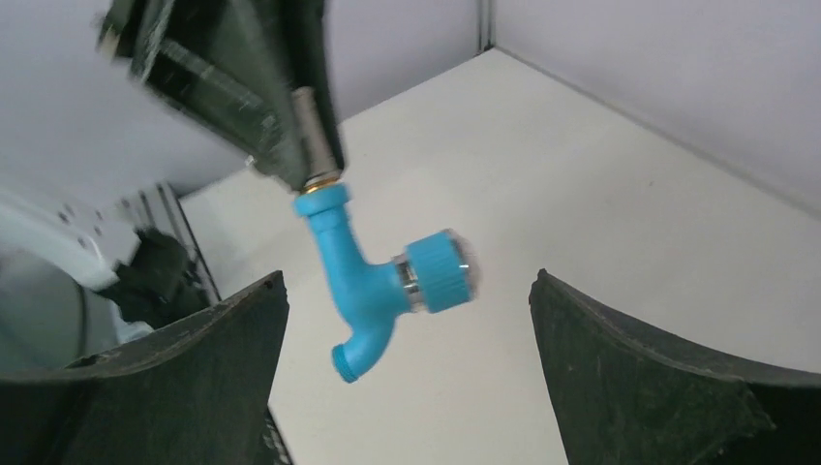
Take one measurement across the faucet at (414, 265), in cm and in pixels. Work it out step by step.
Real size: about 6.8 cm
Opposite edges: (329, 286), (467, 253)
Size in the image = sqrt((467 - 329)^2 + (286 - 253)^2) = 142 px
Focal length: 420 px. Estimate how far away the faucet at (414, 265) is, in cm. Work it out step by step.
Depth = focal length * real size / size in the image = 420 * 6.8 / 142 = 20.1 cm
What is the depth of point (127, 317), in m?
0.47
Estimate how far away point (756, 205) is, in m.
0.58
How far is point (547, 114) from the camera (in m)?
0.76
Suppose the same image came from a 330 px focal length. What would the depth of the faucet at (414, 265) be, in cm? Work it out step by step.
Depth = focal length * real size / size in the image = 330 * 6.8 / 142 = 15.8 cm
